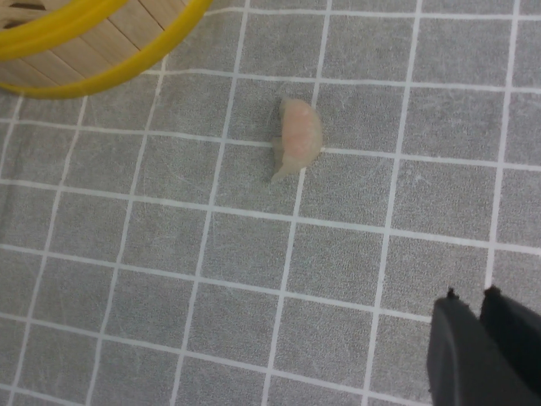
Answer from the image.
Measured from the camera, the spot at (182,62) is 30.8 centimeters away.
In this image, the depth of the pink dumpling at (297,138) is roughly 26.3 centimeters.
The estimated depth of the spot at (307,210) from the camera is 27.0 centimeters.
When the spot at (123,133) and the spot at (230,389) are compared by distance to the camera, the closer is the spot at (230,389).
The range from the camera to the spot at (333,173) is 27.1 centimeters.
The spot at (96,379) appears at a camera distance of 27.8 centimeters.
